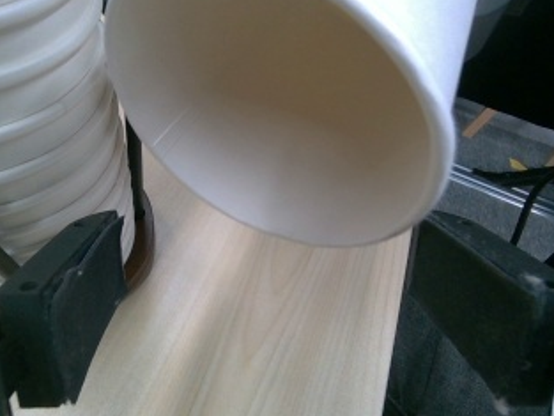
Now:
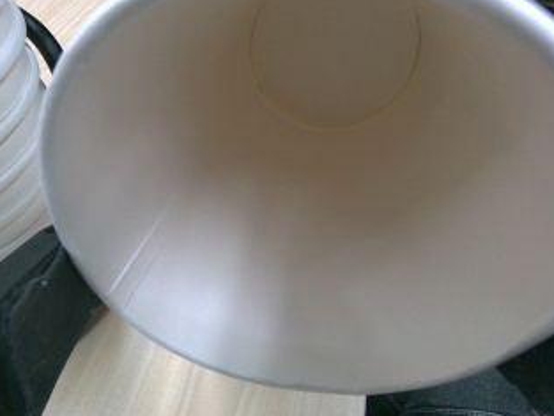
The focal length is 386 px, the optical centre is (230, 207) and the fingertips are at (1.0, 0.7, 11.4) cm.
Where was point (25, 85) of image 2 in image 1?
[95, 57]
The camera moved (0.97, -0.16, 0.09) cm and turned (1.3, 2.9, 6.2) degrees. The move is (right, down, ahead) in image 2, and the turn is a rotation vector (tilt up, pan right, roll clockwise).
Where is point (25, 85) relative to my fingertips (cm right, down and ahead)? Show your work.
Same point in image 1: (95, 57)
Lens distortion: small
With the camera's turn undone = (95, 57) rotated by (-1.3, -2.9, -6.2) degrees = (59, 81)
Shift in x = 59 - 25 = 34 px
Pixels from centre = 59 - 230 = -171 px
Depth = (focal length * move right - pixels from centre * move ahead) / shift = (386 * 0.97 - (-171) * 0.09) / 34 = (374.42 - (-15.39)) / 34 = 389.81 / 34 = 11.5 cm
Right of the camera = (x - centre x) * depth / focal length = (25 - 230) * 11.5 / 386 = -6.1 cm
Down from the camera = (y - centre y) * depth / focal length = (85 - 207) * 11.5 / 386 = -3.6 cm
From the fingertips = (right, down, depth) - fingertips = (-6.1, -3.6, 11.5) - (1.0, 0.7, 11.4) = (-7.1, -4.3, 0.1) cm
Is that point where the fingertips would close? no
